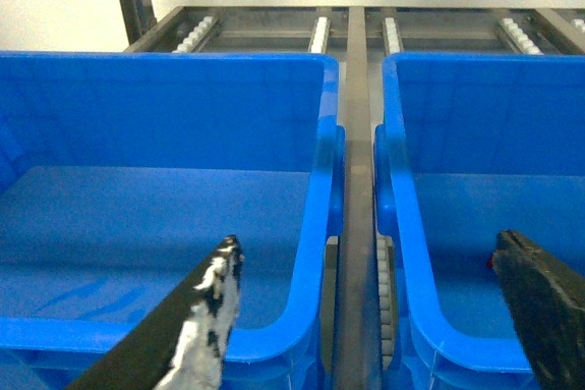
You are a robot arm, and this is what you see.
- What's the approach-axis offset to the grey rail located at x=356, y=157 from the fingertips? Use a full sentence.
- The gripper's remaining advance to be level with the grey rail located at x=356, y=157 is 0.375 m.
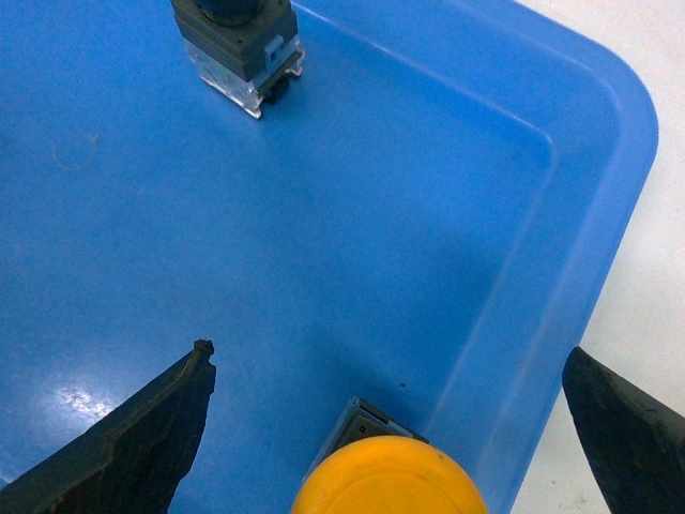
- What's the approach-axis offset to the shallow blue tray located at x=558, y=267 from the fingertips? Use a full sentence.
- The gripper's remaining advance to be level with the shallow blue tray located at x=558, y=267 is 0.052 m.
